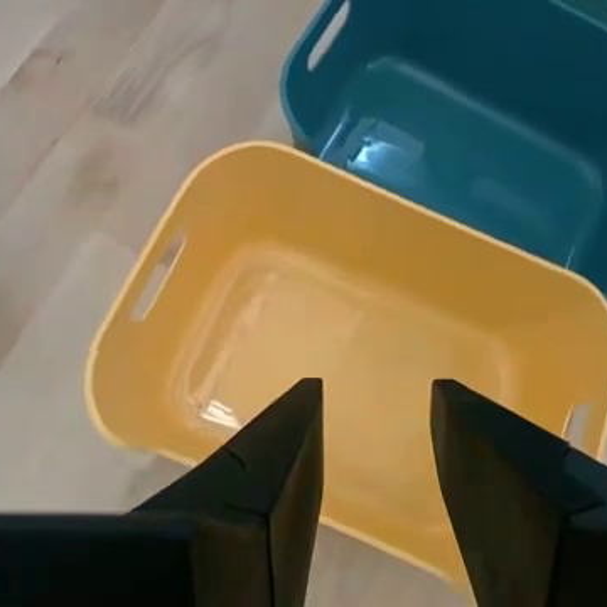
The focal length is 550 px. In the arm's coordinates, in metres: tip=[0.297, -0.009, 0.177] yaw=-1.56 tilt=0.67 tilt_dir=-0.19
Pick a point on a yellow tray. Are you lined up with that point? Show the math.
Yellow tray: pixel (329, 285)
Spot straight below the gripper: (304, 451)
Error right in the picture ≈ 0.012 m
Error up in the picture ≈ 0.091 m
Picture right, in the arm's axes = (cos(yaw), sin(yaw)) = (cos(-1.56), sin(-1.56)) = (0.011, -1.000)
Picture up, in the arm's axes = (-sin(yaw), cos(yaw)) = (1.000, 0.011)
Move = error right × picture right + error up × picture up = 0.012 × (0.011, -1.000) + 0.091 × (1.000, 0.011) = (0.091, -0.011) m
Target = tip + move = (0.297, -0.009) + (0.091, -0.011) = (0.388, -0.020) m
Length of the move = √(0.091² + (-0.011)²) = 0.092 m
Lined up (within 0.02 m)? 0.092 ≥ 0.02, so no
